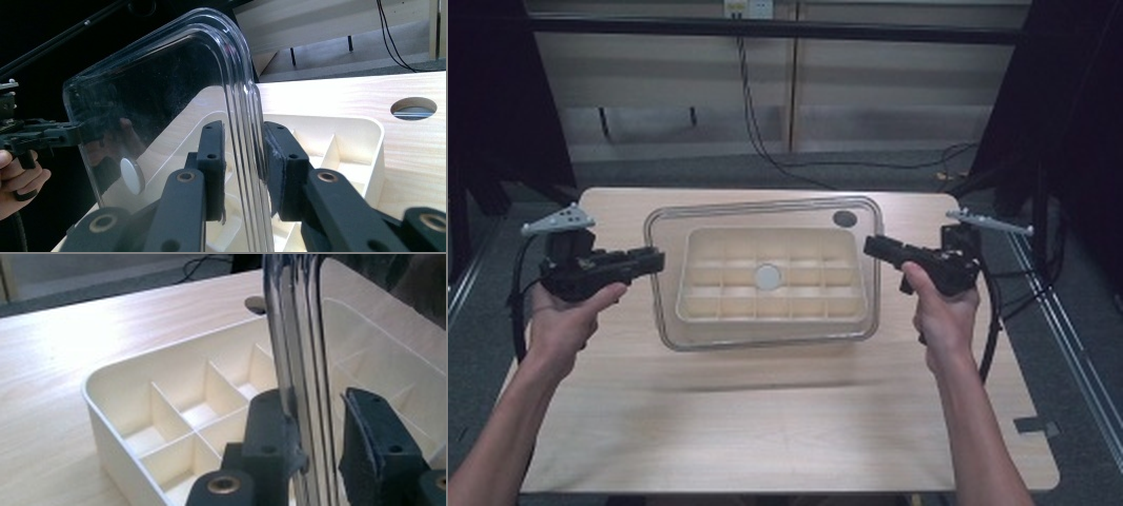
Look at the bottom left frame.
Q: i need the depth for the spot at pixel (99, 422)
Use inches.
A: 10.7 inches, roughly.
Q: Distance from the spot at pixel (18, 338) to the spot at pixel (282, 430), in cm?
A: Roughly 40.0 centimeters in a straight line.
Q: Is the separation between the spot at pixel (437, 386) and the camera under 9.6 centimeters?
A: no
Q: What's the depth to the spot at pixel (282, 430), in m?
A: Around 0.085 meters.
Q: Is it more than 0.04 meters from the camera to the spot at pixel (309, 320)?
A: yes
